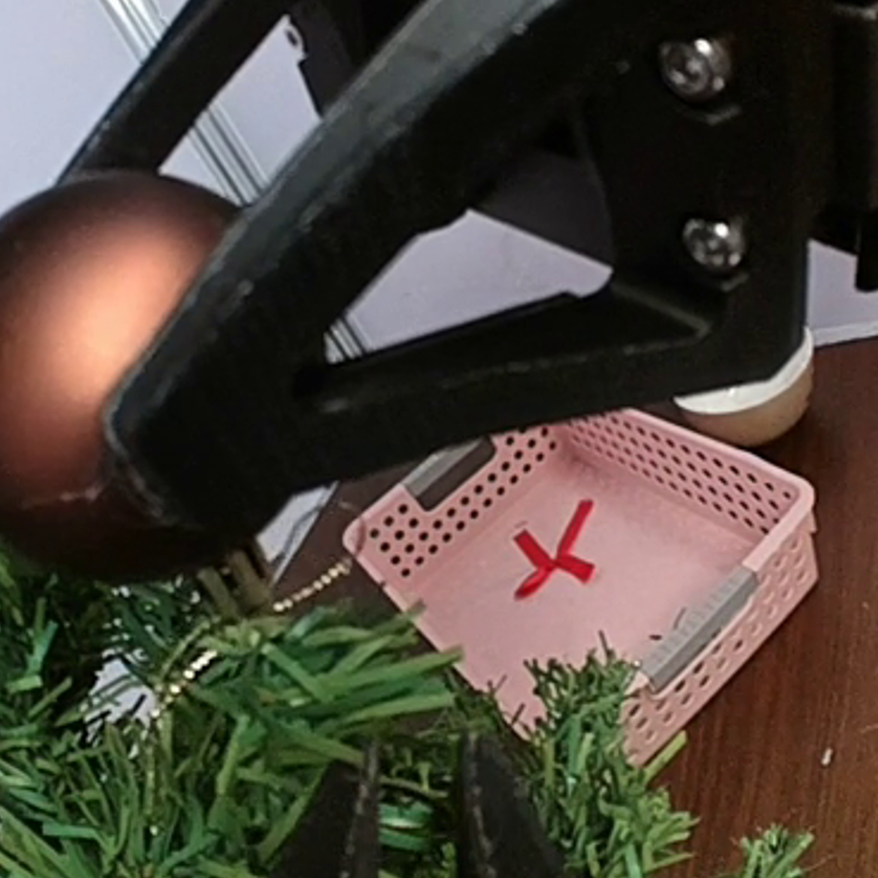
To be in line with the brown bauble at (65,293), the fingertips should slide 34 mm left.
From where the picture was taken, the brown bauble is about 72 mm away.
